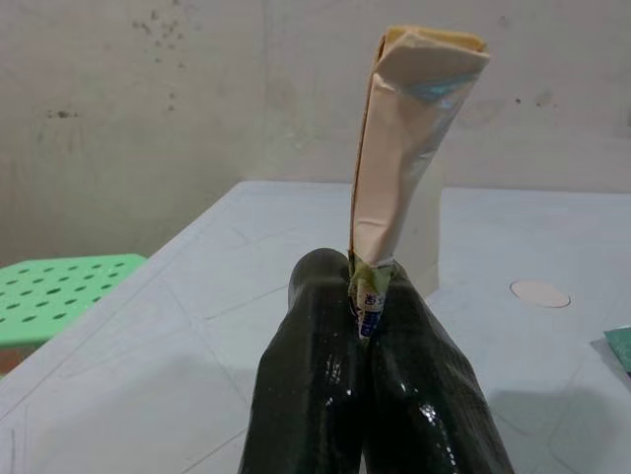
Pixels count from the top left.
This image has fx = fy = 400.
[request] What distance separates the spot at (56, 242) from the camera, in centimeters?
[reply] About 86.1 centimeters.
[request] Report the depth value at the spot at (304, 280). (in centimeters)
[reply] About 8.0 centimeters.
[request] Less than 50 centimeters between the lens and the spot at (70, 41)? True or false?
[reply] False.
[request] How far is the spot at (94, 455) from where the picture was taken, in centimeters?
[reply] About 18.8 centimeters.
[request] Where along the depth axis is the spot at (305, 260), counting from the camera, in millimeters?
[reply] About 96 millimeters.
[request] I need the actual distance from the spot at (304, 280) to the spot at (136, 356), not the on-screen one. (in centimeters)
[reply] About 22.3 centimeters.
